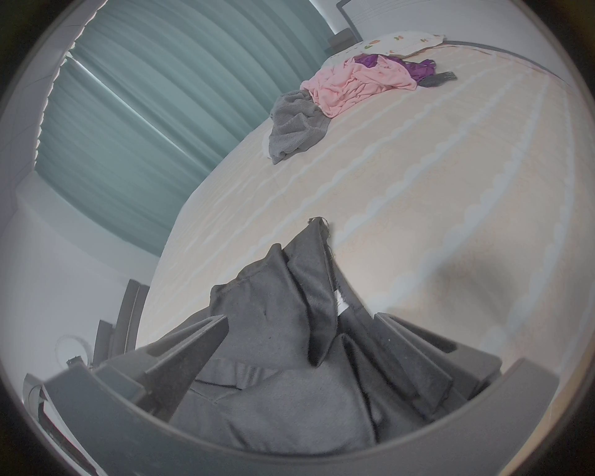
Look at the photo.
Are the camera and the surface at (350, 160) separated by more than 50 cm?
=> No.
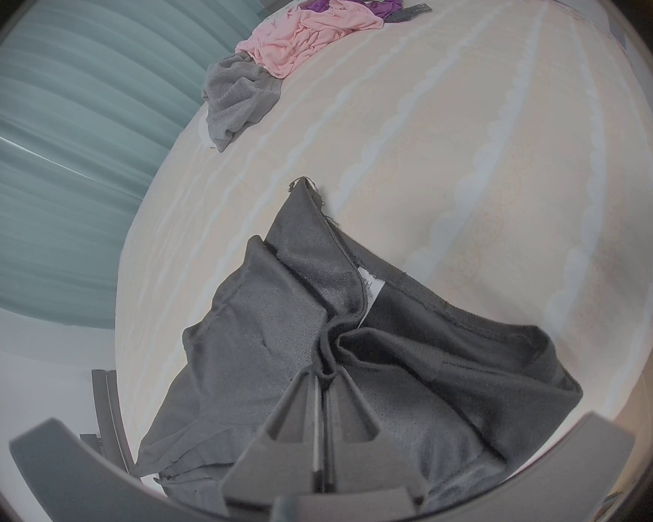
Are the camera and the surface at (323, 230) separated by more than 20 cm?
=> No.
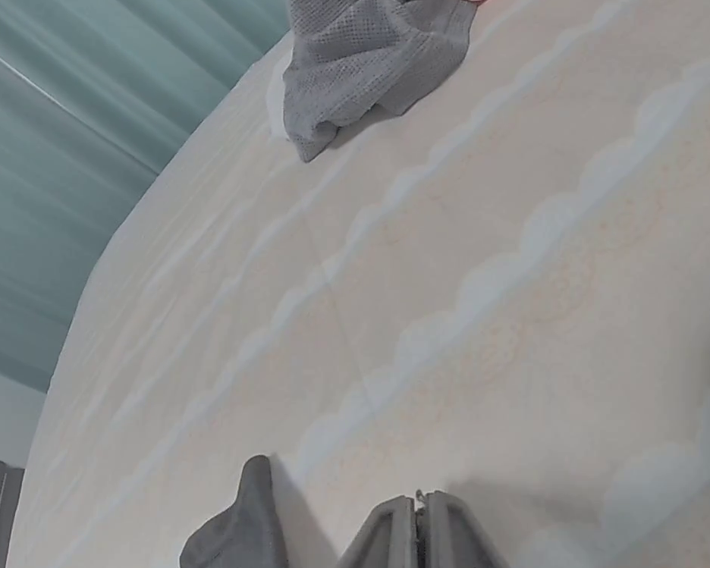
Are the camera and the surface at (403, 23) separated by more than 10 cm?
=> Yes.
